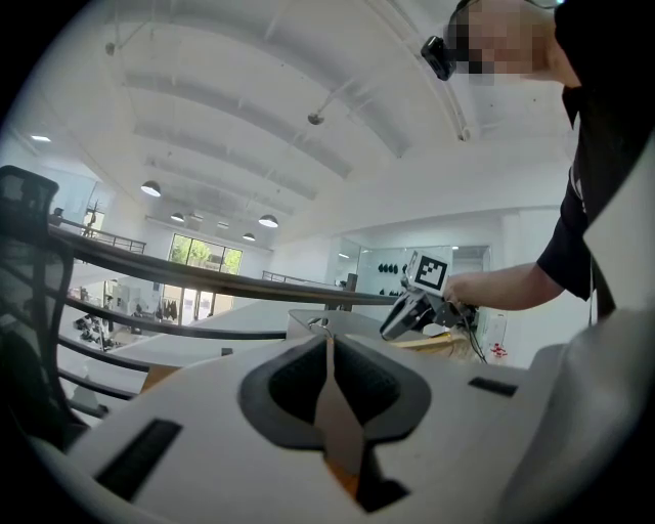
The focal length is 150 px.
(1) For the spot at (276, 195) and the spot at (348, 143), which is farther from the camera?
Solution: the spot at (276, 195)
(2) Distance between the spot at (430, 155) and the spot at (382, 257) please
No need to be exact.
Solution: approx. 3.1 meters
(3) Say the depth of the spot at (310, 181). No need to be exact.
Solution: approx. 4.0 meters
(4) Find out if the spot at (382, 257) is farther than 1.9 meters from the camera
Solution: yes
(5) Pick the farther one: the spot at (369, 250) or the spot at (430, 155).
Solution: the spot at (369, 250)
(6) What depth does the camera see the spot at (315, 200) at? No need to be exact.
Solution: approx. 4.4 meters
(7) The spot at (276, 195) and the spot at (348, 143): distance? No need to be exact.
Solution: approx. 2.9 meters
